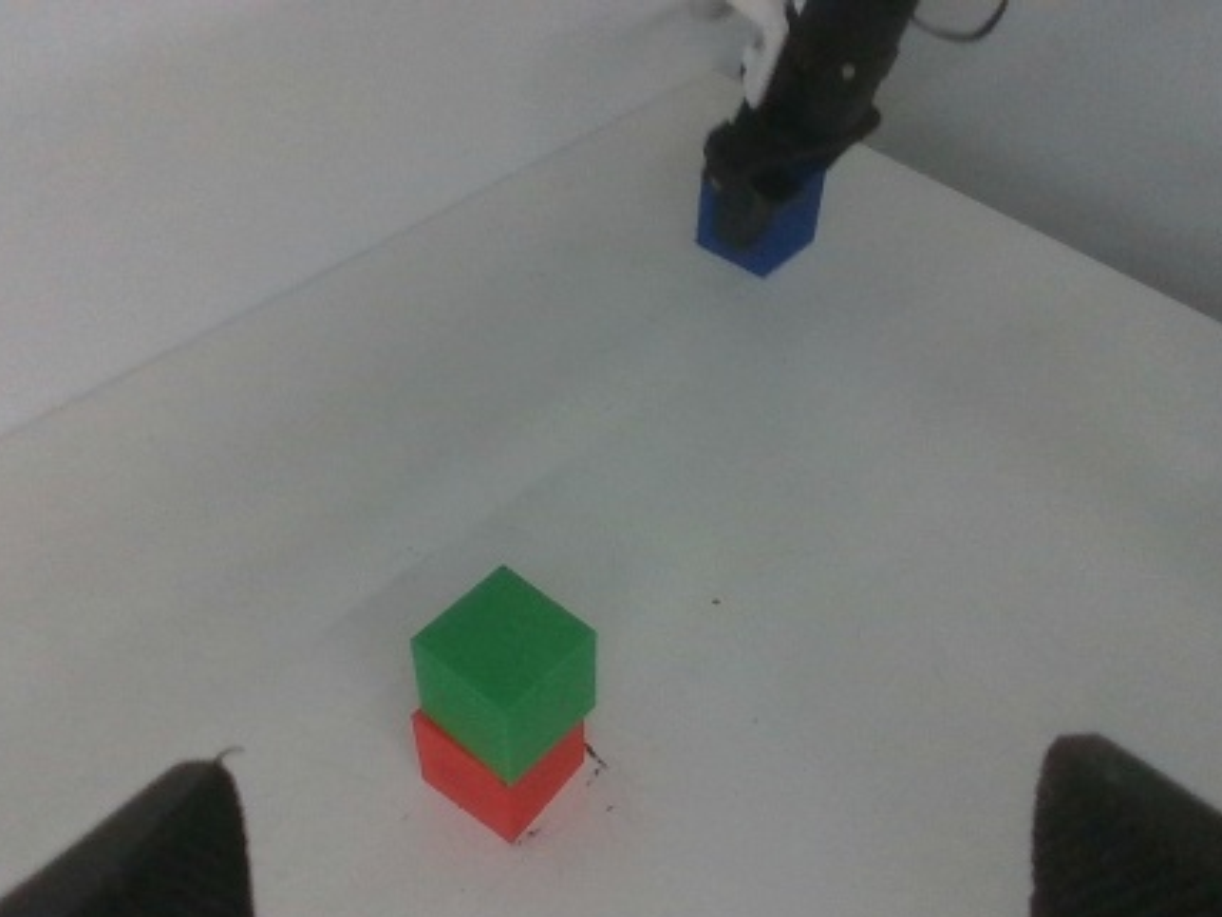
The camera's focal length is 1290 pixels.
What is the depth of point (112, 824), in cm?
10.1
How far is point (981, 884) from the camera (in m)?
0.52
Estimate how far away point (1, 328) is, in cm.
65.5
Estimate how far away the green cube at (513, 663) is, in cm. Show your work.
True size ≈ 6.5 cm
Edge pixels: (447, 730), (565, 611)
Apparent size = sqrt((565 - 447)^2 + (730 - 611)^2) = 168 px
Depth = focal length * true size / apparent size = 1290 * 6.5 / 168 = 49.9 cm
